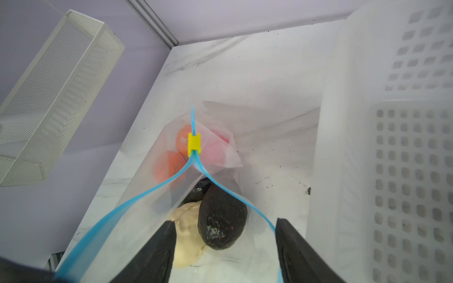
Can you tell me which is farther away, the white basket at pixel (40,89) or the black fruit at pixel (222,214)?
The white basket

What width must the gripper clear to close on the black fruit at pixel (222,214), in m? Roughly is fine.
Approximately 0.06 m

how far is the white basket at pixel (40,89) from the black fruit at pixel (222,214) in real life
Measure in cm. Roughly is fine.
Approximately 48 cm

